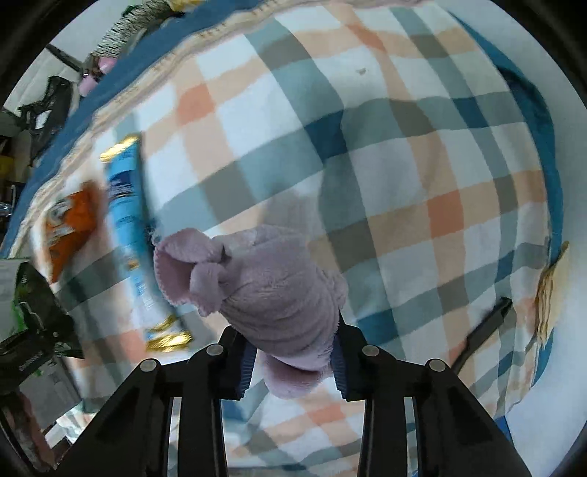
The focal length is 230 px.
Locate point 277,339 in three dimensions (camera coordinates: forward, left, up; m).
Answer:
(0.080, 0.005, -0.034)

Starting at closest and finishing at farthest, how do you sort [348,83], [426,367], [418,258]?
[426,367] → [348,83] → [418,258]

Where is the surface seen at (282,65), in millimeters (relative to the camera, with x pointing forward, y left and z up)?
(109, 6, 117)

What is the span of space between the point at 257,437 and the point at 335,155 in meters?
0.235

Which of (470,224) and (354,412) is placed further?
(354,412)

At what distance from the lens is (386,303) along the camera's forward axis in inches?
5.67

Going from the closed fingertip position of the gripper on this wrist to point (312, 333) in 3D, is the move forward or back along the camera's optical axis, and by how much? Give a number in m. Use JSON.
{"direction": "back", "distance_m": 0.046}

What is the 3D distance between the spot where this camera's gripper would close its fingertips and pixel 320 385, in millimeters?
76

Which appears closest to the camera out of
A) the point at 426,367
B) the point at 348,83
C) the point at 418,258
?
the point at 426,367

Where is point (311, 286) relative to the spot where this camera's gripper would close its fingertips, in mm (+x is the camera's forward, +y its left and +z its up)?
(-46, -6, 23)

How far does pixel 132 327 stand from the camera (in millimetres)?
146

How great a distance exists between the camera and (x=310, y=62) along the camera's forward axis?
10.7cm

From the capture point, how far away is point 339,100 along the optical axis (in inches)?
4.38

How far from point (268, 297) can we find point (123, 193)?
0.448ft

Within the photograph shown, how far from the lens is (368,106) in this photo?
11.2cm

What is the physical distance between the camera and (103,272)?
146 mm

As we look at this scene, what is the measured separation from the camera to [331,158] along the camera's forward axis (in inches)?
4.72

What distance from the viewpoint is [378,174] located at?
0.123m

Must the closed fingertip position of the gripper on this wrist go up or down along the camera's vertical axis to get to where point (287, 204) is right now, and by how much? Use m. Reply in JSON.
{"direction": "up", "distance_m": 0.061}

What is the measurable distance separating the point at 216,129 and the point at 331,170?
0.246 ft

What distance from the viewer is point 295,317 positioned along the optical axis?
0.259 ft

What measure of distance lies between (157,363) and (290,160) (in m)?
0.117

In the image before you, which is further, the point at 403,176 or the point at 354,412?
the point at 354,412

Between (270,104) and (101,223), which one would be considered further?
(101,223)

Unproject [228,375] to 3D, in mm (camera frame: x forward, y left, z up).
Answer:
(67, 22, -43)

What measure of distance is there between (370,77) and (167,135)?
0.143 metres
